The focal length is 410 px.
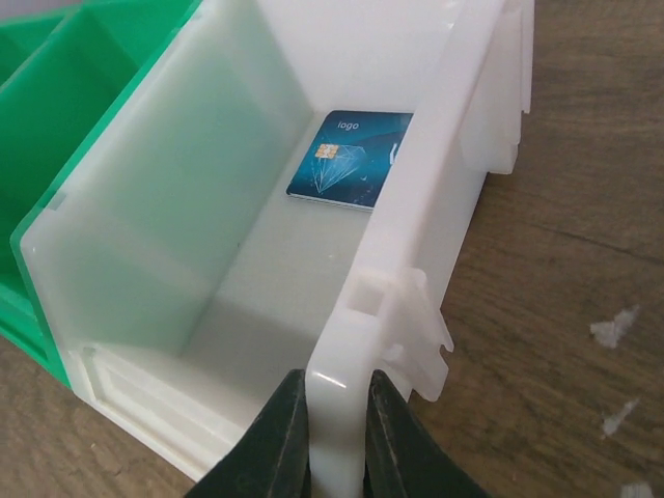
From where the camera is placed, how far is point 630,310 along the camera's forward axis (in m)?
0.124

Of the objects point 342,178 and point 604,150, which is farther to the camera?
point 342,178

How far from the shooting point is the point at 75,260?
13.1cm

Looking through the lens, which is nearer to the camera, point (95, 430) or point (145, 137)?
point (145, 137)

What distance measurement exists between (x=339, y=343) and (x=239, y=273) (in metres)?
0.119

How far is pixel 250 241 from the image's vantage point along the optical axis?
19.3cm

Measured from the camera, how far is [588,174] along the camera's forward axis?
150 millimetres

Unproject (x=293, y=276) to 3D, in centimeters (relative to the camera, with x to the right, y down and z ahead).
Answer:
(-1.6, 1.2, 17.7)

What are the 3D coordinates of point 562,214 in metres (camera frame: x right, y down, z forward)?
(0.085, -0.013, 0.147)

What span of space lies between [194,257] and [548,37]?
0.191 m

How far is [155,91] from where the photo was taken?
144mm

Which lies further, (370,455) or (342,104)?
(342,104)

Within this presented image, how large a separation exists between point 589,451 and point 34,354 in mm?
206

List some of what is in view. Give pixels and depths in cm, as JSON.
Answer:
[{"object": "dark blue card", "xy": [353, 156], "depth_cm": 18.9}]

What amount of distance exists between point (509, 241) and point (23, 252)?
0.163 metres

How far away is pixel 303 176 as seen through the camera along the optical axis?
19.4 cm

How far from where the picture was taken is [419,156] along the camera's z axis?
0.087m

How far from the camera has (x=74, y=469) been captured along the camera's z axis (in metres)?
0.178
